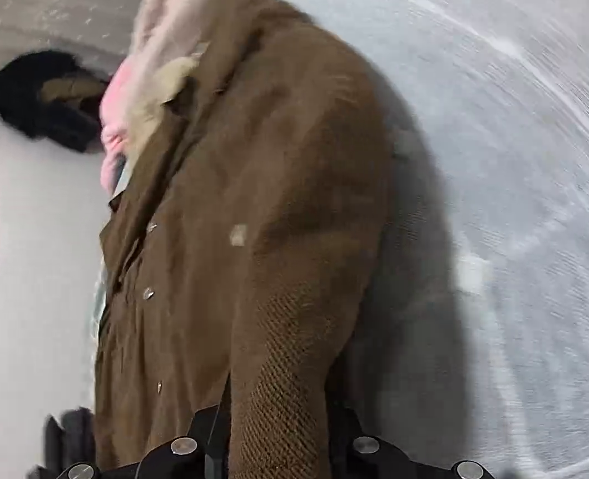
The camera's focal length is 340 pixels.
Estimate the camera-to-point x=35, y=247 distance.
Around 1422 millimetres.
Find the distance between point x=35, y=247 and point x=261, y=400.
Around 1900 millimetres.
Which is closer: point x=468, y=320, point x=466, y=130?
Point x=468, y=320.
